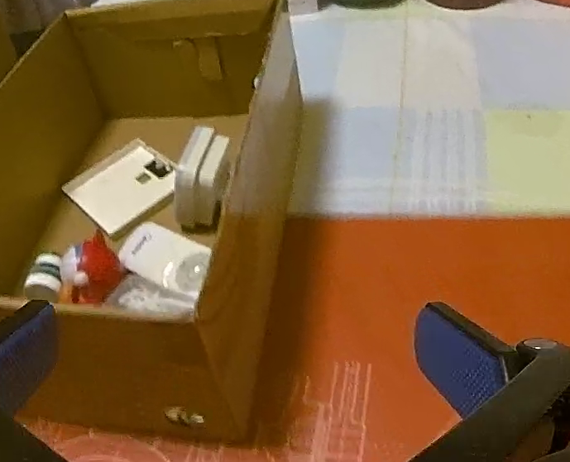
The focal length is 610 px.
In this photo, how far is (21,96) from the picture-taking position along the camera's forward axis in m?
0.46

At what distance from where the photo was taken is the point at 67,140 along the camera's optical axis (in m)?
0.54

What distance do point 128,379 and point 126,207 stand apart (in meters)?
0.23

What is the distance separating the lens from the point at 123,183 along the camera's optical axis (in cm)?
52.9

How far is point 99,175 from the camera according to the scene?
540mm

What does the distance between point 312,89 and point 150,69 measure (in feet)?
0.52

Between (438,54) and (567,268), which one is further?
(438,54)

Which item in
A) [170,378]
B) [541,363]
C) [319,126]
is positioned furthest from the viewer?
[319,126]

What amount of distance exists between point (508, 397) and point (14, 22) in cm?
208.9

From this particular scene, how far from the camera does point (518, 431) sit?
0.07 m

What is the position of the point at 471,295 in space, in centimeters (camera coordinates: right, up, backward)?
(12.6, -4.5, -40.5)

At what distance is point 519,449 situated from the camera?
2.78 inches

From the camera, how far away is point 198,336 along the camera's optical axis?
27.0cm

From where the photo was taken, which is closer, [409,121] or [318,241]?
[318,241]

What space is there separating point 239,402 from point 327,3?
1.759 feet

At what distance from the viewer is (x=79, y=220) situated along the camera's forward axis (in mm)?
508

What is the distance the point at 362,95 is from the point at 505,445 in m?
0.54

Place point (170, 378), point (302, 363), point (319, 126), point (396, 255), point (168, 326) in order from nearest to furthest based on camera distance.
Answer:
point (168, 326), point (170, 378), point (302, 363), point (396, 255), point (319, 126)

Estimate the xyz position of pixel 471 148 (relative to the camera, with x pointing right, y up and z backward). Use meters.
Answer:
(0.159, 0.067, -0.506)

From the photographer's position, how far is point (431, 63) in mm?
600

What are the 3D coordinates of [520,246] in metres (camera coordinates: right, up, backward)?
(0.170, -0.014, -0.427)

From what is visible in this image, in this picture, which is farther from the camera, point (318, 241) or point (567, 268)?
point (318, 241)

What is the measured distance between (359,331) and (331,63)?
327mm
